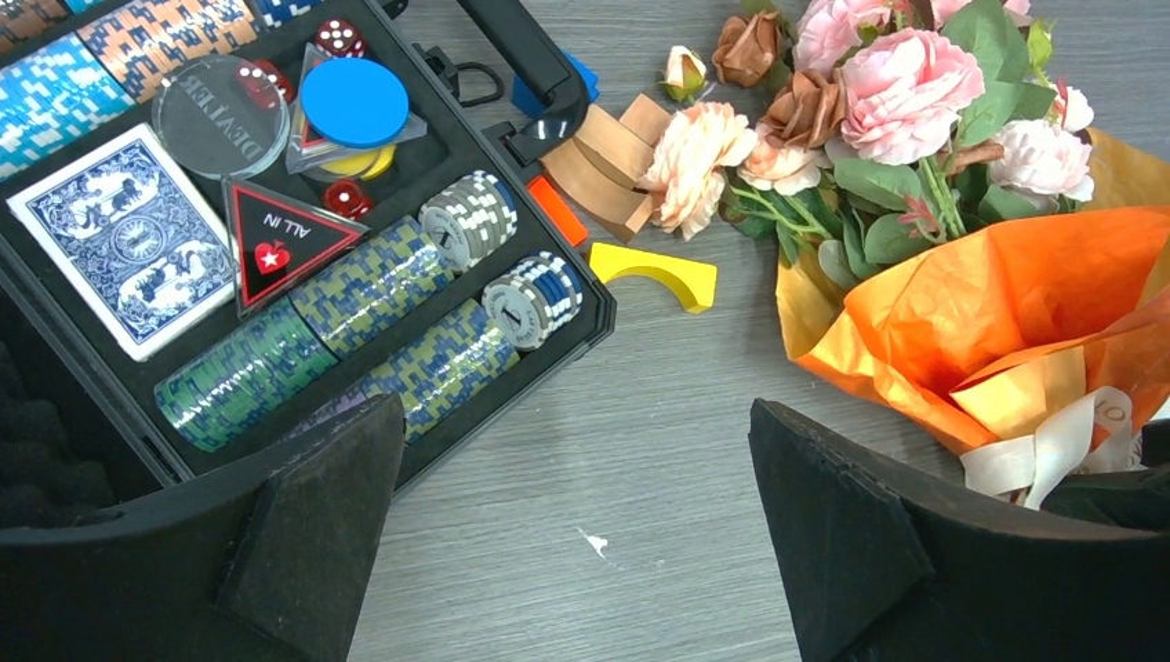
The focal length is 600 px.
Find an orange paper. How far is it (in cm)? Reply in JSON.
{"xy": [1017, 320], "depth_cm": 34.7}
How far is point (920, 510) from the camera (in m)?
0.08
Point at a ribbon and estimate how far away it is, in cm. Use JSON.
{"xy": [1025, 462], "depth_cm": 31.9}
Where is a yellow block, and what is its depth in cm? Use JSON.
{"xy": [689, 276], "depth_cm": 34.6}
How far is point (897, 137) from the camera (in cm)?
29.4
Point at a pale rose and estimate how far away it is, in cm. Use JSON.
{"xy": [912, 76], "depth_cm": 28.4}
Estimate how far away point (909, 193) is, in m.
0.32
